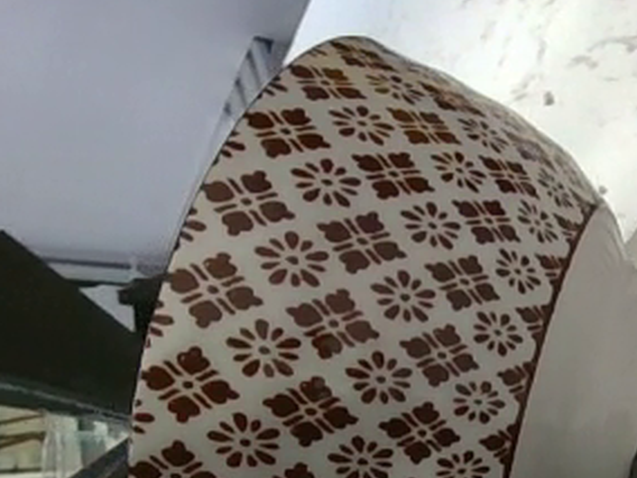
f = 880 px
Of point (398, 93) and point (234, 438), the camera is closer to point (234, 438).
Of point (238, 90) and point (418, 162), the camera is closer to point (418, 162).
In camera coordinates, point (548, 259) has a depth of 0.119 meters.
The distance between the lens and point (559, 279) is 0.118 meters.
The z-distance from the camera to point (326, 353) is 0.107 meters.
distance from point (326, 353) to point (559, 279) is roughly 0.035 meters
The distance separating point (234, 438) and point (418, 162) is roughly 0.045 meters.
